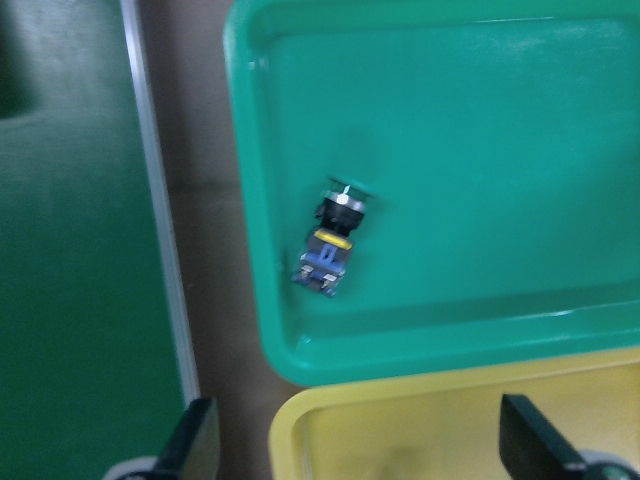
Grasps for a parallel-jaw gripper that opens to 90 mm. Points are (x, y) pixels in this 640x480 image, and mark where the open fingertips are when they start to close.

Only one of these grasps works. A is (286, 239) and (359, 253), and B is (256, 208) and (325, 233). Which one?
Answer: A

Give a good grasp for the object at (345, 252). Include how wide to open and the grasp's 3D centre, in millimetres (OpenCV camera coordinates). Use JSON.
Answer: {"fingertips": [[295, 222], [362, 247]], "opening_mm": 50, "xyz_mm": [2, -1, 322]}

